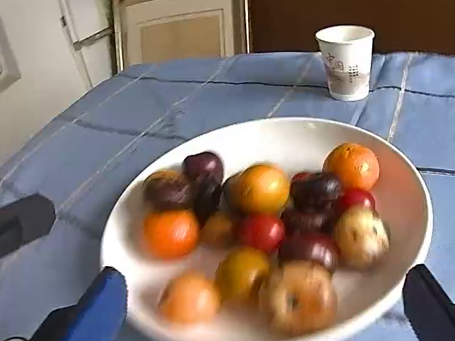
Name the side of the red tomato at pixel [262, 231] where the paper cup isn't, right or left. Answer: Left
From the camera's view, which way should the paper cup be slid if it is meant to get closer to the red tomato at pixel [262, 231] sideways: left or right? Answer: Left
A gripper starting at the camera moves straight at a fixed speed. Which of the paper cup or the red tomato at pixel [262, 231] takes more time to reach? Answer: The paper cup
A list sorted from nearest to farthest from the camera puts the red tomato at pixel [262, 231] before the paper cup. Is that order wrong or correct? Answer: Correct
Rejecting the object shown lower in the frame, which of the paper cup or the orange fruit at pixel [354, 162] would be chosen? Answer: The paper cup
